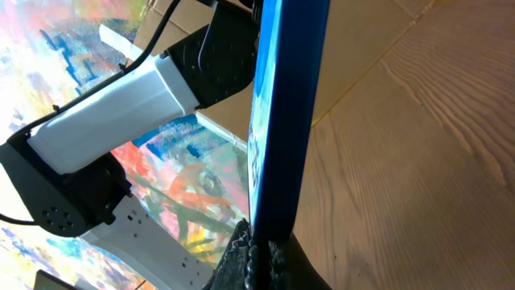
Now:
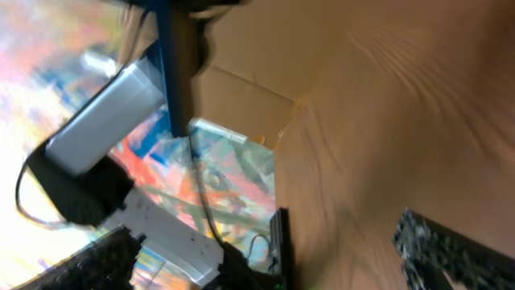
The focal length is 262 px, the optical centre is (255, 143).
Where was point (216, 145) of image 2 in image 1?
[220, 149]
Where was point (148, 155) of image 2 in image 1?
[145, 145]
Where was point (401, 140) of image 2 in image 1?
[445, 197]
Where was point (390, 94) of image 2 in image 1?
[433, 140]
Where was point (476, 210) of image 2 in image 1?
out of view
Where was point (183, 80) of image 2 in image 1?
moved
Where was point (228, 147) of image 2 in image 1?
[232, 153]
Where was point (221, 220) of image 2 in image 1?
[207, 226]
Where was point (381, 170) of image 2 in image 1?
[414, 225]
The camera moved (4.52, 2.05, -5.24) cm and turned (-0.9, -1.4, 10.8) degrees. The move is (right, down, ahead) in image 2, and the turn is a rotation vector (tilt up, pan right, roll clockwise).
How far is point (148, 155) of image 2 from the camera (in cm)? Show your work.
Same point in image 1: (145, 145)
Lens distortion: small
Without the rotation = (145, 145) rotated by (0.9, 1.4, -10.8) degrees = (154, 161)
Disparity in x = 154 − 148 = 6 px, too small to triangulate
Estimated depth ≈ 105.3 cm
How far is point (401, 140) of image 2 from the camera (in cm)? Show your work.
Same point in image 1: (445, 197)
Lens distortion: small
Without the rotation = (445, 197) rotated by (0.9, 1.4, -10.8) degrees = (461, 156)
Disparity in x = 461 − 401 = 60 px
Pixels from centre = 461 − 255 = 206 px
Depth = (focal length × move right − pixels from centre × move ahead) ÷ disparity = (262 × 4.52 − 206 × (-5.24)) ÷ 60 = (1184.24 − (-1079.44)) ÷ 60 = 2263.68 ÷ 60 = 37.7 cm
